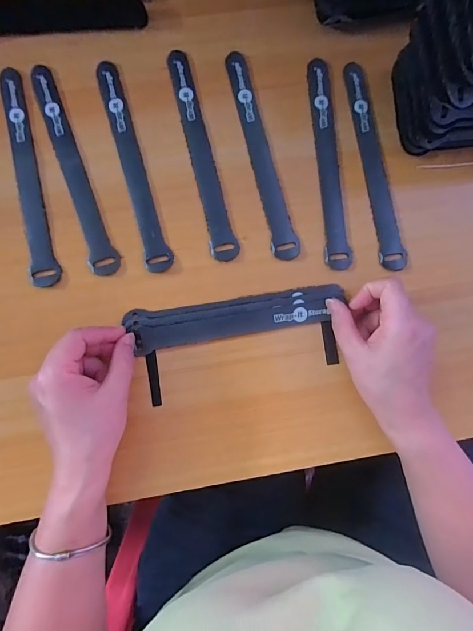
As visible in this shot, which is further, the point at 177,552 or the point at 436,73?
the point at 177,552

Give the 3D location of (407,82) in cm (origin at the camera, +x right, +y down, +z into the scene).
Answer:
(15.4, -21.1, 32.4)

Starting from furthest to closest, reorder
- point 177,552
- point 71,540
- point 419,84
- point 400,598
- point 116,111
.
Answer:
point 177,552
point 116,111
point 419,84
point 71,540
point 400,598

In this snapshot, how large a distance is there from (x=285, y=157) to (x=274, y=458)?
28.2 centimetres

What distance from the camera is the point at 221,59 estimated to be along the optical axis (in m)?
0.35

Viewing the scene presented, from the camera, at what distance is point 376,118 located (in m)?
0.35

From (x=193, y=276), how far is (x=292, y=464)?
0.635ft

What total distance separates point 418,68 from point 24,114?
13.93 inches

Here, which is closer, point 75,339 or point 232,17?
point 75,339

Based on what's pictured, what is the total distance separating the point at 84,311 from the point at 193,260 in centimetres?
10.8

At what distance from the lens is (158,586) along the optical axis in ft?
1.23

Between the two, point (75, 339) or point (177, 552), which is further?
point (177, 552)

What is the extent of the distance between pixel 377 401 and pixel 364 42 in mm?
349

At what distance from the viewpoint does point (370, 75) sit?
355 mm

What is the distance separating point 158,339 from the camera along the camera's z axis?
320 millimetres

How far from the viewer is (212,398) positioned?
32.7 cm

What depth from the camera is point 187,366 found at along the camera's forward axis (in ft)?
1.06

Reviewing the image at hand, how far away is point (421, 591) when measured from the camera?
0.709 ft

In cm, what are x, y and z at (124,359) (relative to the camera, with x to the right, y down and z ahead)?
(-9.2, 3.6, 29.4)

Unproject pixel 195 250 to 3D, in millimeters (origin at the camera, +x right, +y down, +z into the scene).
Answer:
(-38, -60, 329)

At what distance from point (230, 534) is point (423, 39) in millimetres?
483

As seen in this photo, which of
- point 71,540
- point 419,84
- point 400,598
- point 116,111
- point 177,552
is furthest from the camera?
point 177,552

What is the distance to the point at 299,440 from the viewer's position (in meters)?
0.33
